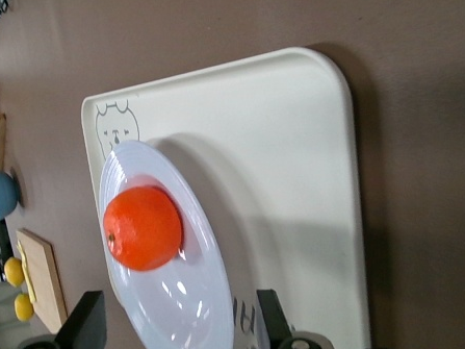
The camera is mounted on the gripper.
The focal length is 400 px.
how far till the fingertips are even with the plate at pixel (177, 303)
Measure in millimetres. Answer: 212
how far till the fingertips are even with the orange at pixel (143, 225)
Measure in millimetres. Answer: 156
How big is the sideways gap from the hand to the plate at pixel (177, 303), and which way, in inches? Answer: left by 0.6
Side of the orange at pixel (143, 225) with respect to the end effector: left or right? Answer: left
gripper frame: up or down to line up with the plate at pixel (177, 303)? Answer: down
